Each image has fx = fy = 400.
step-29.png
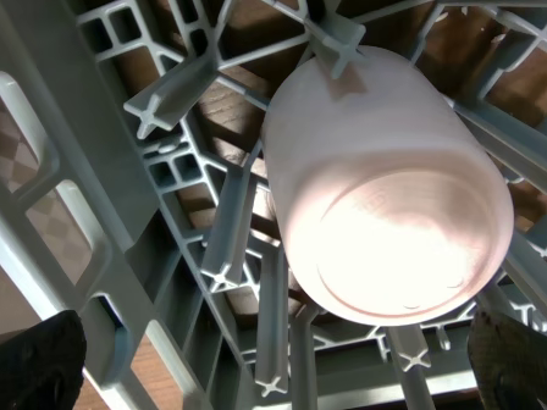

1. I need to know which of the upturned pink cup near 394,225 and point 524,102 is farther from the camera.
It's point 524,102.
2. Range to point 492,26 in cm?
Approximately 17 centimetres.
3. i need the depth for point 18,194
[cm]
12 centimetres from the camera.
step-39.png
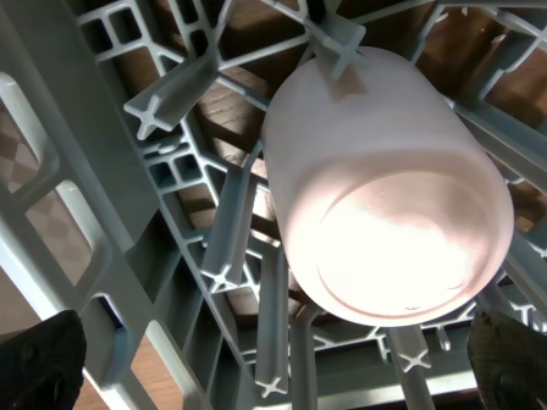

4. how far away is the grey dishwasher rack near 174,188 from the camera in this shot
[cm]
About 20 centimetres.
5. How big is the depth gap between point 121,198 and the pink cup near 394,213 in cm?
The gap is 7 centimetres.
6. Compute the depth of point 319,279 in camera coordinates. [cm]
Roughly 10 centimetres.
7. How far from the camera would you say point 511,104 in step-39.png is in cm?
Its depth is about 19 centimetres.
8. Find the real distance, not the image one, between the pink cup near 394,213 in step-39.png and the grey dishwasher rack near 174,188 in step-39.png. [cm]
I'd say 13 centimetres.
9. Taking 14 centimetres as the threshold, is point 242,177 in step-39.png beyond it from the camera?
Yes.
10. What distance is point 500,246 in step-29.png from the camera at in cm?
Its depth is about 10 centimetres.
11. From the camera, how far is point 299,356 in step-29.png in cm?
That's 22 centimetres.
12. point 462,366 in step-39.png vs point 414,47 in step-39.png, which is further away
It would be point 462,366 in step-39.png.
